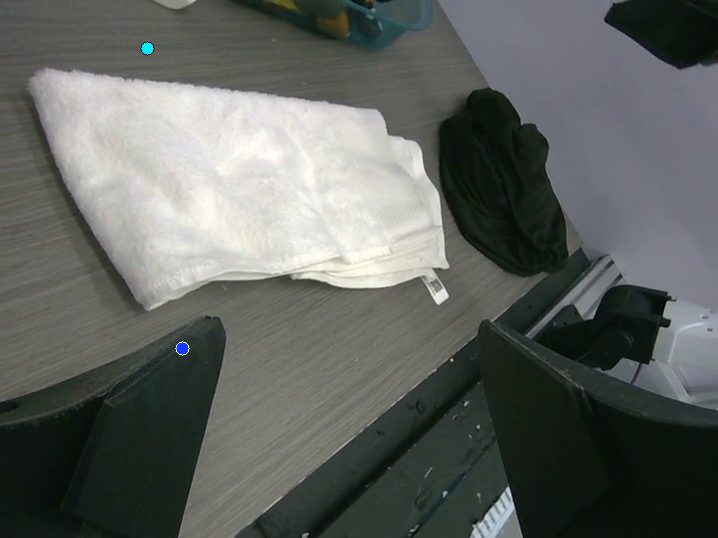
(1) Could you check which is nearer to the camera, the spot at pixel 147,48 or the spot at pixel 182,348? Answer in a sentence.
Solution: Of the spot at pixel 147,48 and the spot at pixel 182,348, the lower depth value goes to the spot at pixel 182,348.
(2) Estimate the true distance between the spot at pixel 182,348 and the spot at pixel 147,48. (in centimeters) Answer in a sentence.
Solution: A straight line from the spot at pixel 182,348 to the spot at pixel 147,48 would be 42.9 cm long.
